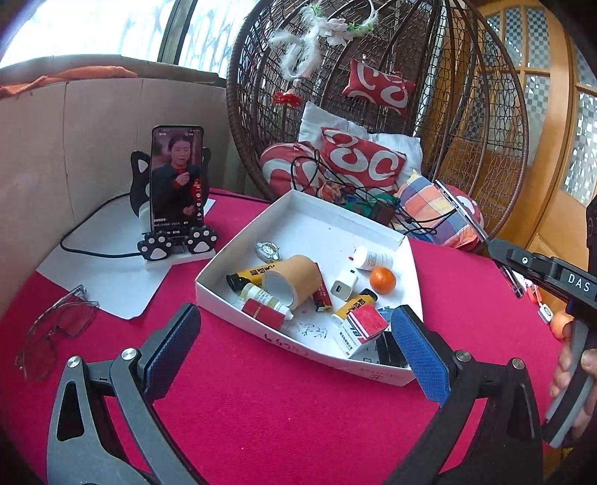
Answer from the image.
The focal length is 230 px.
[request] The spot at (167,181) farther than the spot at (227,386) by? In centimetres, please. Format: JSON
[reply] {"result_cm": 8.4}
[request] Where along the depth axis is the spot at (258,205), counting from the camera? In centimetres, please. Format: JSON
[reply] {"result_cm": 44.6}
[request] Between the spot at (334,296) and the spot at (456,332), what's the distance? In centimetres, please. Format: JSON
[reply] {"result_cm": 21.6}
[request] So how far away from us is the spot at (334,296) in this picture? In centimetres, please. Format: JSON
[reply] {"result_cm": 29.3}
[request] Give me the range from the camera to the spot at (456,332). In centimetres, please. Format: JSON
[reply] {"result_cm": 27.9}
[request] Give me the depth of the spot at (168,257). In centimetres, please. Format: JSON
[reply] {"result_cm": 26.0}
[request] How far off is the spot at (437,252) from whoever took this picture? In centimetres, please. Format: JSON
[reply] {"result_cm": 48.0}
